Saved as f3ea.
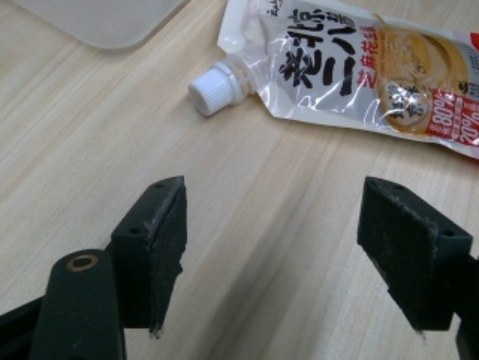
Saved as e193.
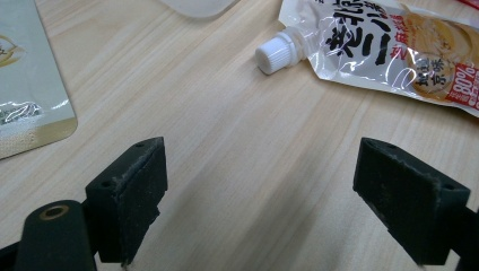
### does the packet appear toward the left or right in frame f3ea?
right

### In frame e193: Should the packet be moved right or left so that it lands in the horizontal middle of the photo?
right

